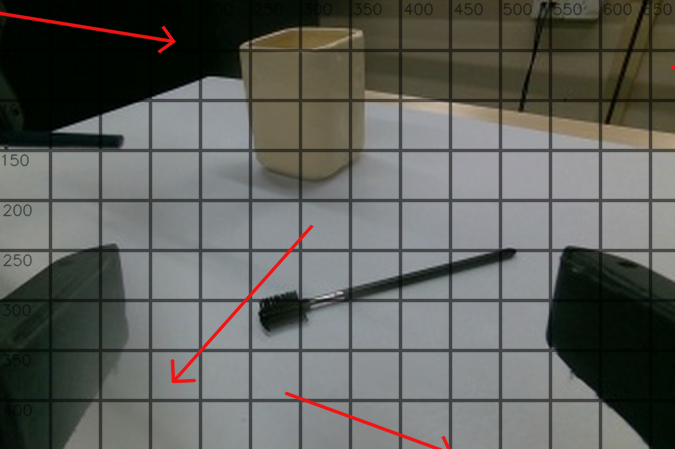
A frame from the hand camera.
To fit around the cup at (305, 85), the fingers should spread 98 millimetres.
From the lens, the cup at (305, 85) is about 326 millimetres away.
